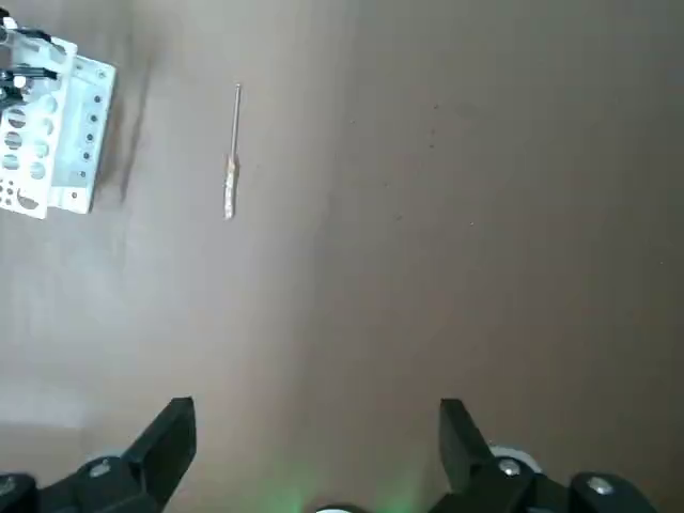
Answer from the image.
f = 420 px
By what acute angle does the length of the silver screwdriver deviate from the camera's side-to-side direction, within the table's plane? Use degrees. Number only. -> 86
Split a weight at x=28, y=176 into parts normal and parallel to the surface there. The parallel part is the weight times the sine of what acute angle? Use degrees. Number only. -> 4
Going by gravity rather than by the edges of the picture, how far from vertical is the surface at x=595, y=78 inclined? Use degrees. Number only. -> 90
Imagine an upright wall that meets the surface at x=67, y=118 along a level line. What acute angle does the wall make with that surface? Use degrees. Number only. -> 11
